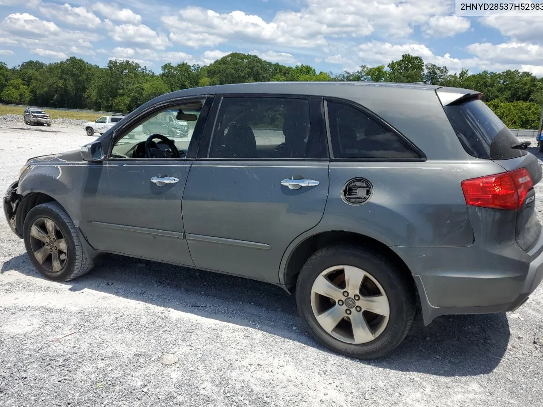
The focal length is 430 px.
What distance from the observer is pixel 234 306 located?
3837mm

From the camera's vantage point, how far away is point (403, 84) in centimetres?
311

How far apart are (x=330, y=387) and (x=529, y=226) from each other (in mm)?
1685

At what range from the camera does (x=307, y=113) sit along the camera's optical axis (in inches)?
124

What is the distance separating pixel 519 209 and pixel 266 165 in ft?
5.55

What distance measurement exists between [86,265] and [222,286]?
1.37 meters

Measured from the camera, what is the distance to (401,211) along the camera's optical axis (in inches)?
105

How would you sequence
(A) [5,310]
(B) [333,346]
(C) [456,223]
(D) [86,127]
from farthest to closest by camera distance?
(D) [86,127], (A) [5,310], (B) [333,346], (C) [456,223]

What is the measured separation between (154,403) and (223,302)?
1.41 m

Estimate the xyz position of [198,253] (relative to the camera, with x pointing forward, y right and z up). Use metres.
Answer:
(3.52, -0.60, -0.41)

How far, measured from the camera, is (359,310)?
2895 mm

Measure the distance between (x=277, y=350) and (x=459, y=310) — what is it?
4.22 ft

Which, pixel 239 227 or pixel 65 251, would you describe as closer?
pixel 239 227

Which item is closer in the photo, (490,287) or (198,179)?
(490,287)

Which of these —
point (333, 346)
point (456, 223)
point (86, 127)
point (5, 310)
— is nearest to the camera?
point (456, 223)

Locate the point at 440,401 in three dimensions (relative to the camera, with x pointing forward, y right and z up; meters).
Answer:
(2.56, 1.02, -1.20)

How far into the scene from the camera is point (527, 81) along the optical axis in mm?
69346

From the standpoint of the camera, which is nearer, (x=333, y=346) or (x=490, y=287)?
(x=490, y=287)

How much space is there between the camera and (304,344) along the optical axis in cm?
321

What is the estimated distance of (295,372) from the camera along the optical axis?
2.85 m

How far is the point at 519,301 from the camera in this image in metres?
2.63

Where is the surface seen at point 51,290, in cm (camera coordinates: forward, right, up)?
(413, -212, -84)

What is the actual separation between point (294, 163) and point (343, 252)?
73 centimetres
